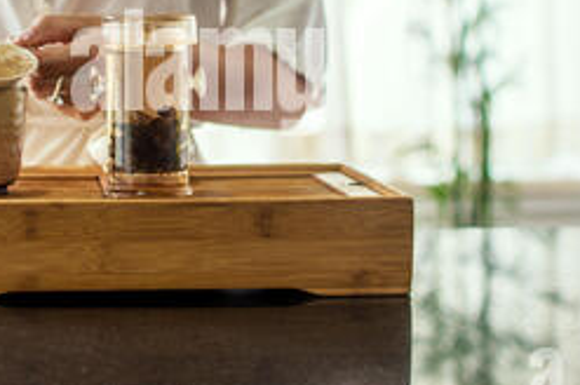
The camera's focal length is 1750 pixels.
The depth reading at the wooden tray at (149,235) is 4 feet.
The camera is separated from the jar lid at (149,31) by 5 feet.
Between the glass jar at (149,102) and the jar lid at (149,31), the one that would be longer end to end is the glass jar.
